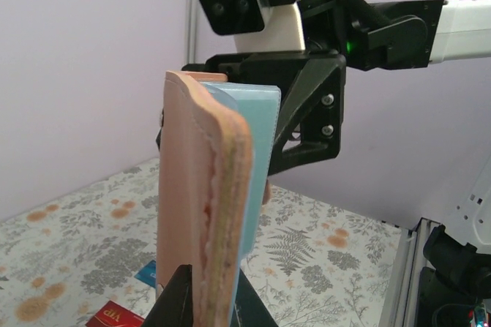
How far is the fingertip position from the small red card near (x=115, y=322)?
About 444 mm.

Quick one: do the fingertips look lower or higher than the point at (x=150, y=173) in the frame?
Lower.

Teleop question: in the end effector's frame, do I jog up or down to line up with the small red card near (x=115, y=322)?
Down.

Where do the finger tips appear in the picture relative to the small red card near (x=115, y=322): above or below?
Above.

